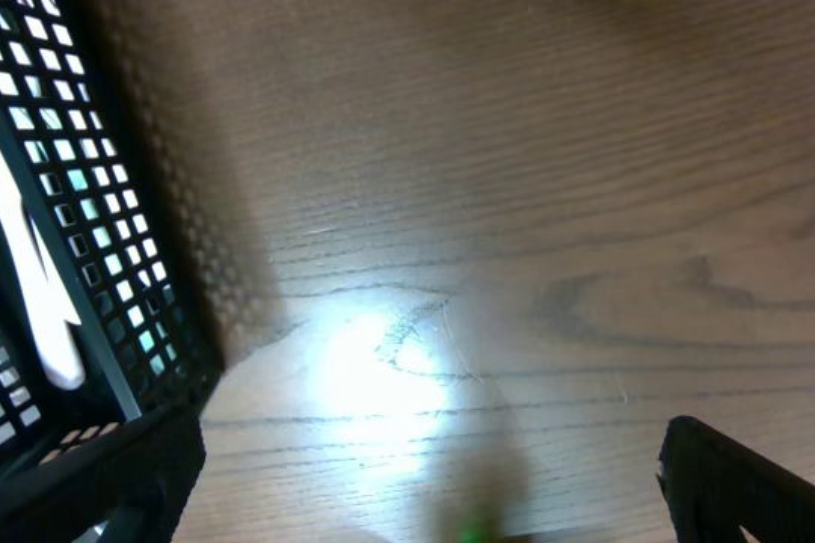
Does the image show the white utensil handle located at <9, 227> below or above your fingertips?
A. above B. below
A
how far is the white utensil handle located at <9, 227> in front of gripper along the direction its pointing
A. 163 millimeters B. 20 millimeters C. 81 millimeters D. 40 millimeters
A
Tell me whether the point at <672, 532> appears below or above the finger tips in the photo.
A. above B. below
B
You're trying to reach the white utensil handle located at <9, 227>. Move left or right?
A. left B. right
A
